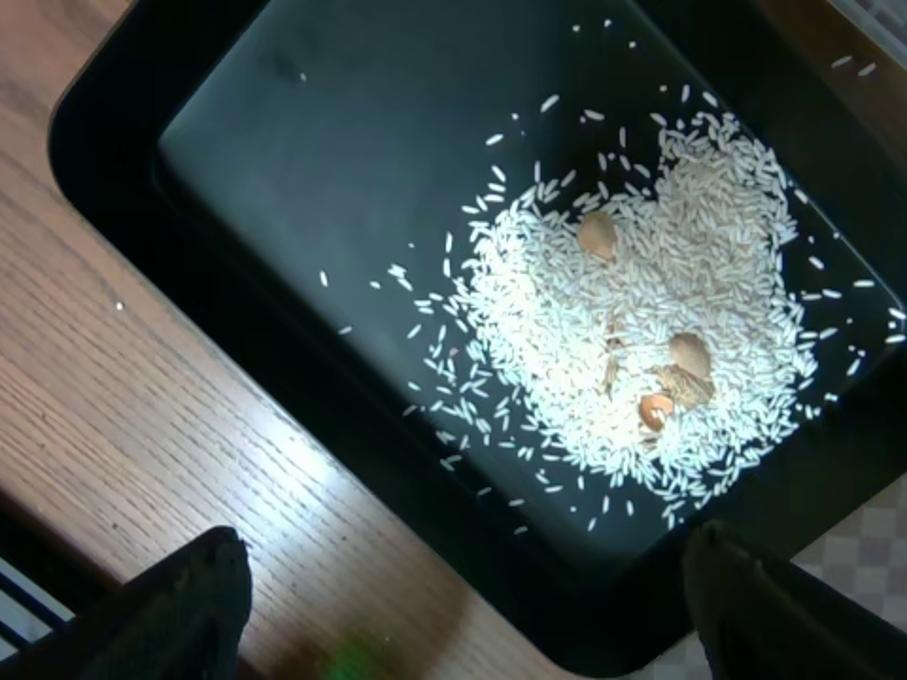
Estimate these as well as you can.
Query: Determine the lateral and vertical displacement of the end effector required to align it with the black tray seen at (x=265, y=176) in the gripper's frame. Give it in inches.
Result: 2.9 to the left and 1.1 up
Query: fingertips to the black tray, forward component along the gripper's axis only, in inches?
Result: 6.3
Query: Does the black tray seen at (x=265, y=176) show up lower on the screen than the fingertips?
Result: no
